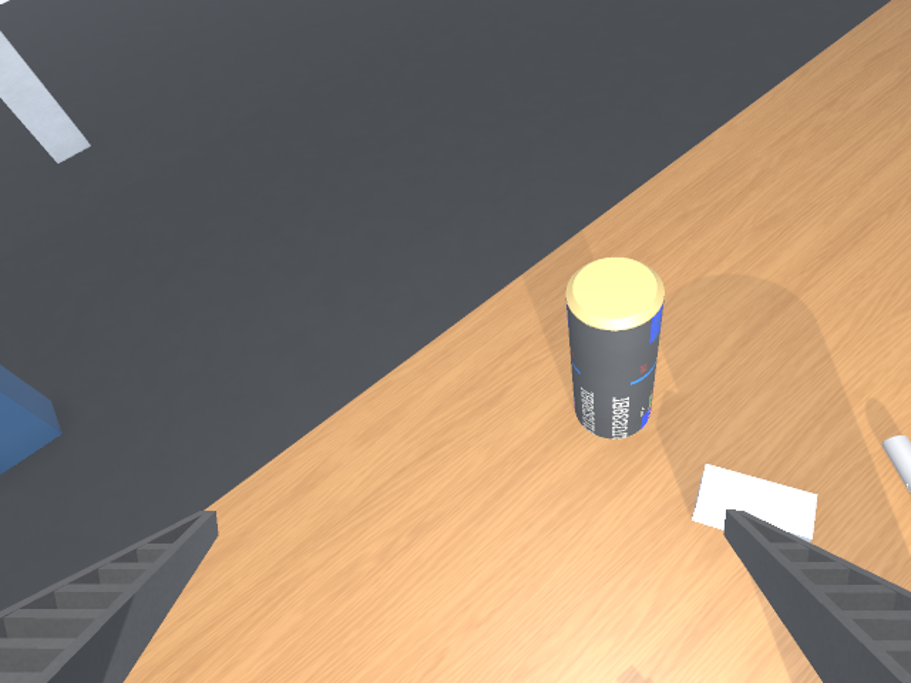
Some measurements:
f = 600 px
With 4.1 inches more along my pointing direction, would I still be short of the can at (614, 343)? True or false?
True.

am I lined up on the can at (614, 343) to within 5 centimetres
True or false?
False.

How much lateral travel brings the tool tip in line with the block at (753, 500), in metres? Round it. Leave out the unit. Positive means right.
0.17

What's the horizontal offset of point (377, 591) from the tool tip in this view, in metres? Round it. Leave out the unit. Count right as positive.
-0.06

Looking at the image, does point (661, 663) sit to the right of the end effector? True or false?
True.

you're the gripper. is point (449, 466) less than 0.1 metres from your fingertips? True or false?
False.

